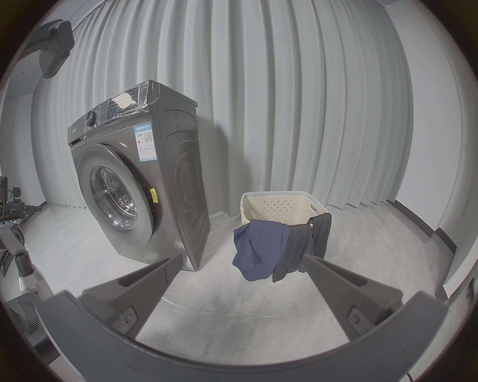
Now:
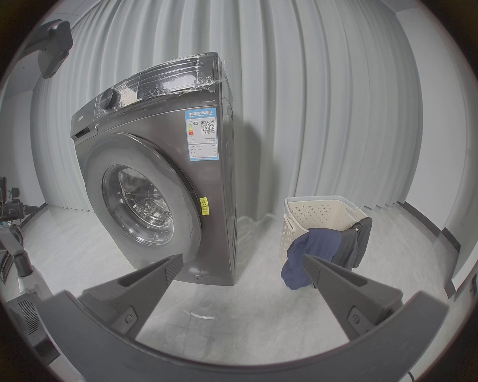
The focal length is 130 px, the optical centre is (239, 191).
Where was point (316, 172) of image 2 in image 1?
[286, 170]
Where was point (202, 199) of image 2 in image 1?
[151, 190]
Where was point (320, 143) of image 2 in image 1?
[289, 140]
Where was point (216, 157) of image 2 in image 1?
[155, 158]
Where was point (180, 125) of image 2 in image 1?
[132, 136]
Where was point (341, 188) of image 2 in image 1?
[318, 185]
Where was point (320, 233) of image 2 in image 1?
[260, 225]
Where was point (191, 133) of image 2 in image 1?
[139, 142]
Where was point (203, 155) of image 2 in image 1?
[147, 157]
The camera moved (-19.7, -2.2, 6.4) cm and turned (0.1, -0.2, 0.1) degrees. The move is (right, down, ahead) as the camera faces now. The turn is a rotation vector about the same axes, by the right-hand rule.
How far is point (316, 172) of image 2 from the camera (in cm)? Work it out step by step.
Match in image 1: (286, 170)
Lens distortion: too large to triangulate
Depth by eye: about 82.0 cm
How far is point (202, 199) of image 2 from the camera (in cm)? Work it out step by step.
Match in image 1: (151, 190)
Lens distortion: too large to triangulate
Depth by eye: about 32.3 cm
